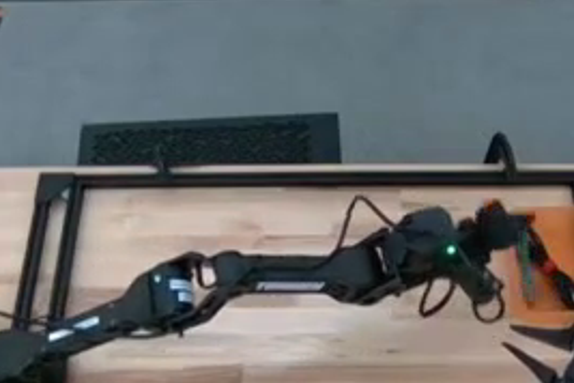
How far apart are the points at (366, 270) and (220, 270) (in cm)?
19.3
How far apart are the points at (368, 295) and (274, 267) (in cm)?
13.3
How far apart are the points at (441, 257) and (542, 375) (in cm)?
23.3
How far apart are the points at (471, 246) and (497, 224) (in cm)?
6.8
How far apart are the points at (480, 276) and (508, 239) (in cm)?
6.6
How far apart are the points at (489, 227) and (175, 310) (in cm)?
40.5
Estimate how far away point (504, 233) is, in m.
0.86
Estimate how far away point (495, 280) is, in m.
0.90
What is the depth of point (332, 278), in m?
0.88
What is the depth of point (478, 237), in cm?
92.0
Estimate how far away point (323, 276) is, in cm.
87.6
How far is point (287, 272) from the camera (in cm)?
85.8
